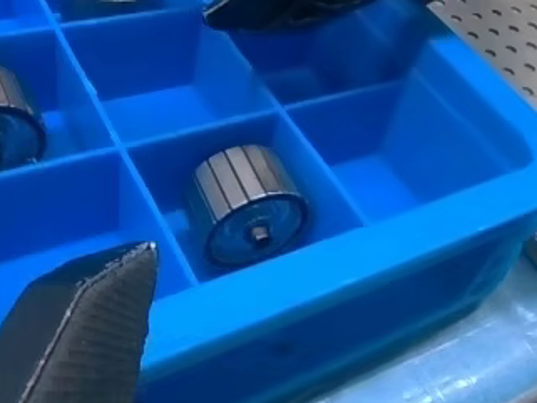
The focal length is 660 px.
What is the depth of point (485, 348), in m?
0.224
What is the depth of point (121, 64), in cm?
23.5
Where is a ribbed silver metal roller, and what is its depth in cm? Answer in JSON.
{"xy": [248, 209], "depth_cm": 19.8}
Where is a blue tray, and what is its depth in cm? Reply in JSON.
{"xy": [427, 168], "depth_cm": 23.9}
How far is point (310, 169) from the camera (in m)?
0.209
